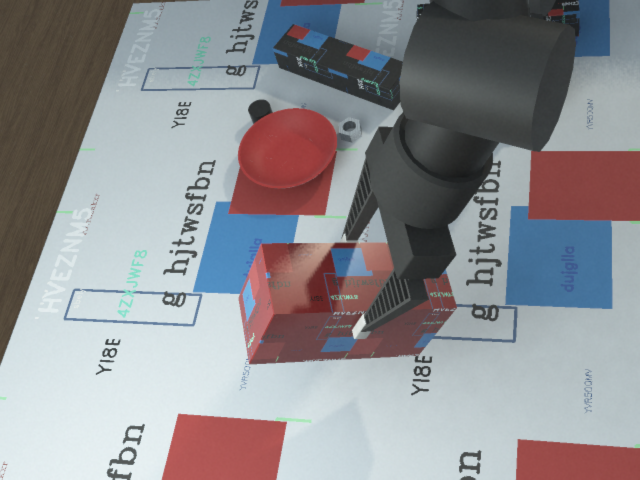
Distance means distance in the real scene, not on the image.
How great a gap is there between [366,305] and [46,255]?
1.653 feet

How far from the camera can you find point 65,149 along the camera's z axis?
2238 millimetres

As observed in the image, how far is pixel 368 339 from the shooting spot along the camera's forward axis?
2.731 feet

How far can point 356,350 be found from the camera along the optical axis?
848 millimetres

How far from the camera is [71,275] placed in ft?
3.622

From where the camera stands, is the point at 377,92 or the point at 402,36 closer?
the point at 377,92

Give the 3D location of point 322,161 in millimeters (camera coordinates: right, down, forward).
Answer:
(3, -93, 1112)

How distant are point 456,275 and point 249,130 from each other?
0.320m

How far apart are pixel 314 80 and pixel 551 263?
399 millimetres

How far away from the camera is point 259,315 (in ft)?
2.612

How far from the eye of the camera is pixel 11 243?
210.9 cm

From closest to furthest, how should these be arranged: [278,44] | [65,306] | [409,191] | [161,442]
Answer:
[409,191] < [161,442] < [65,306] < [278,44]

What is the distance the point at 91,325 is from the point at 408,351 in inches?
15.31

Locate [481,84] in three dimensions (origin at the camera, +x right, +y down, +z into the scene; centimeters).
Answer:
(9.6, -9.3, 55.8)

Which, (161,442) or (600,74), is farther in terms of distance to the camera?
(600,74)

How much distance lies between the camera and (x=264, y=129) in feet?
3.768

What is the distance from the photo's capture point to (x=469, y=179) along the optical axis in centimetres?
63.8
